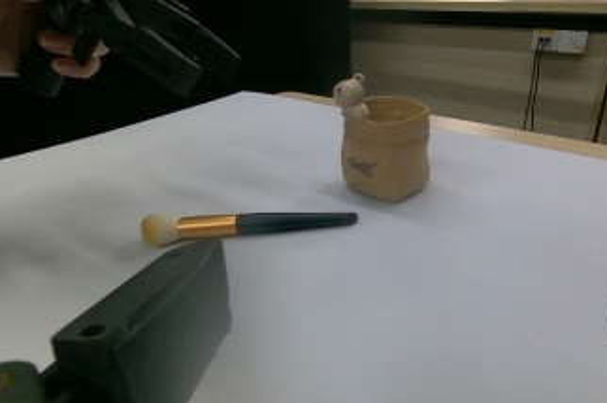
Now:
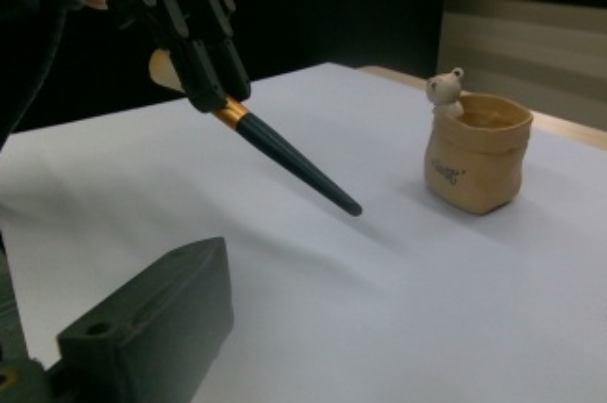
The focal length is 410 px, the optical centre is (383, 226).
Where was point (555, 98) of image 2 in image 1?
[464, 111]
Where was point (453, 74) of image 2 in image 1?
[355, 79]
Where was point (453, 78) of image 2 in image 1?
[355, 82]
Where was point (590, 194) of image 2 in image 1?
[491, 175]
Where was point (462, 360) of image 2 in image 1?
[392, 319]
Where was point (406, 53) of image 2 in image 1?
[320, 80]
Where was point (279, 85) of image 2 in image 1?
[195, 114]
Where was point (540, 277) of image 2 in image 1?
[453, 245]
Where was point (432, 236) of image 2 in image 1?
[356, 225]
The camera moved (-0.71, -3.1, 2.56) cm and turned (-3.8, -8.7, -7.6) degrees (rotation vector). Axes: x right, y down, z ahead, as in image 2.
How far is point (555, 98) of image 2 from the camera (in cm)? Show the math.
Same point in image 1: (464, 111)
Lens distortion: small
With the camera's turn undone = (464, 111) rotated by (3.8, 8.7, 7.6) degrees = (551, 92)
Disparity in y = 92 - 98 = -6 px, too small to triangulate
Estimated depth ~ 153.2 cm
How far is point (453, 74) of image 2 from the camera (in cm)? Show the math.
Same point in image 1: (355, 79)
Lens distortion: small
With the camera's turn undone = (355, 79) rotated by (3.8, 8.7, 7.6) degrees = (440, 48)
Disparity in y = 48 - 74 = -26 px
Pixels from centre = 48 - 226 = -178 px
Depth = (focal length * move down - pixels from centre * move ahead) / disparity = (410 * (-3.1) - (-178) * 2.56) / (-26) = (-1271 - (-455.68)) / (-26) = -815.32 / (-26) = 31.4 cm
